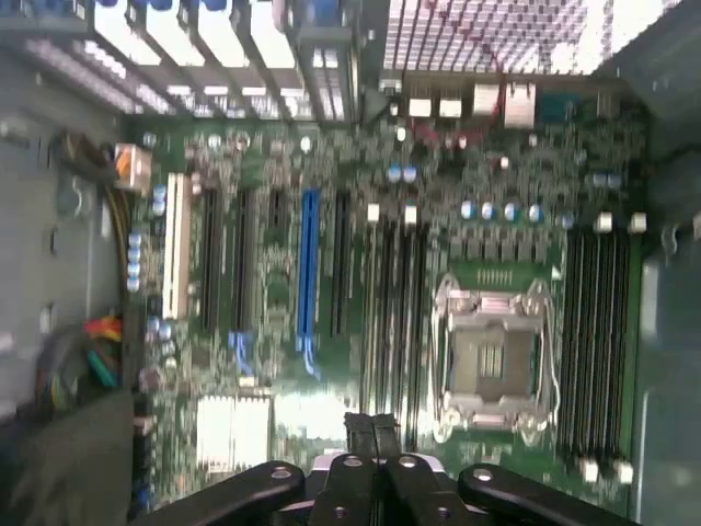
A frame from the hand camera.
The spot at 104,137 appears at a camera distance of 10.0 inches.
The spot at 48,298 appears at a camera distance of 8.5 inches.
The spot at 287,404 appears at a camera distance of 10.7 inches.
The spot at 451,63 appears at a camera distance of 8.8 inches.
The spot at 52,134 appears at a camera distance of 8.4 inches.
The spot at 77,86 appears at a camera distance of 8.7 inches.
